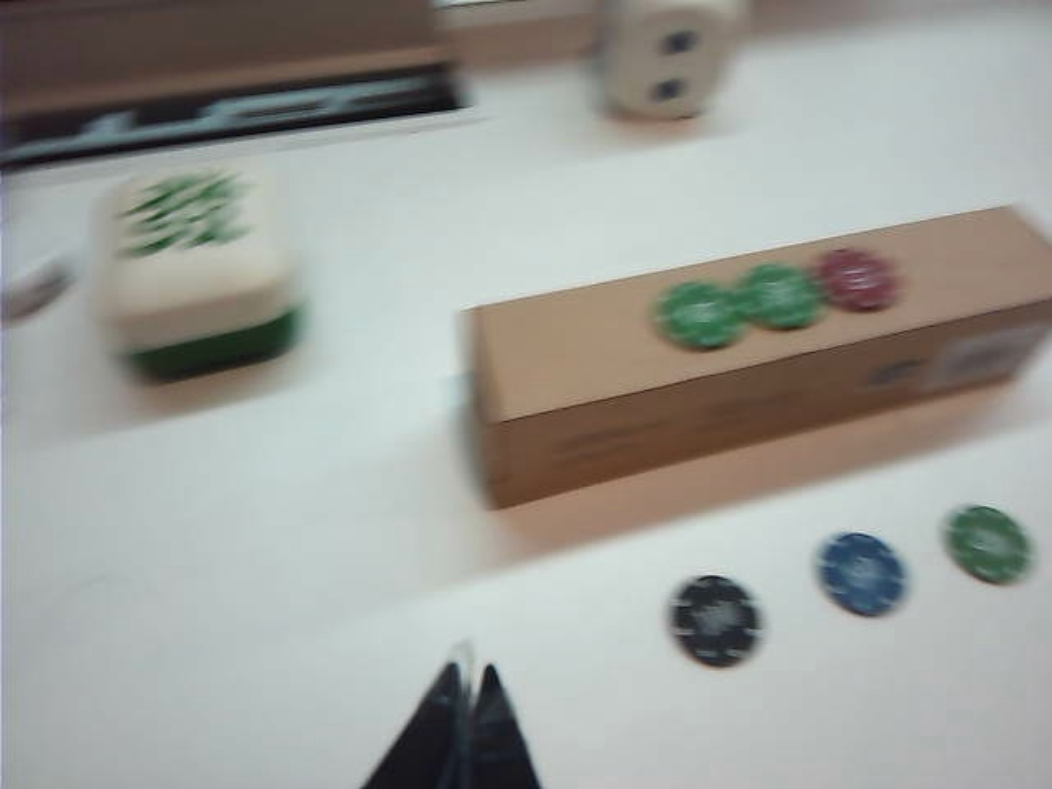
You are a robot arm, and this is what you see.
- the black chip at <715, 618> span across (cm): 3.8
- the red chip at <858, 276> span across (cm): 3.9
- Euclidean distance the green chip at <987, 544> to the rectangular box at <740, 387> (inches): 5.4
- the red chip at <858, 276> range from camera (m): 0.344
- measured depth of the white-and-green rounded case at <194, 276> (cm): 34.3
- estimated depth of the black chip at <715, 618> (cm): 31.7
